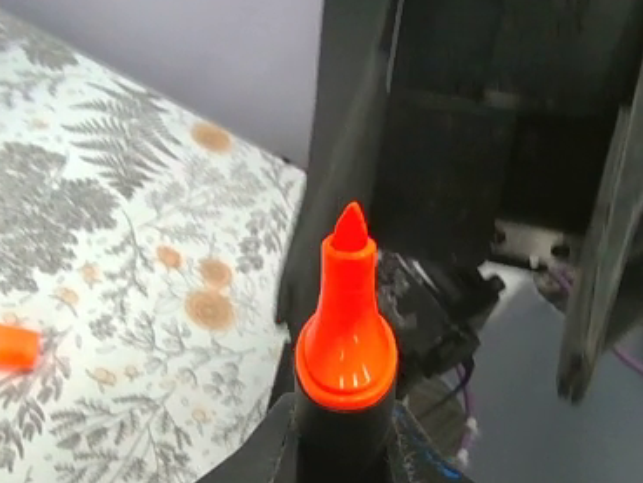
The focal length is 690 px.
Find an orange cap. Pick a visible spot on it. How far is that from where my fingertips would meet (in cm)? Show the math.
Where the fingertips would meet: pixel (344, 411), depth ≈ 14.9 cm
Orange cap: pixel (347, 356), depth ≈ 10.1 cm
Ahead = object depth − fingertip depth = 10.1 − 14.9 = -4.8 cm
Right of the fingertips ≈ 0.1 cm
Down from the fingertips ≈ -1.4 cm
Distance = √(ahead² + right² + down²) = √((-4.8)² + 0.1² + (-1.4)²) = 5.0 cm
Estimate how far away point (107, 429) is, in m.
0.43
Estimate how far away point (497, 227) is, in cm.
21.3
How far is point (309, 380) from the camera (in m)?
0.10
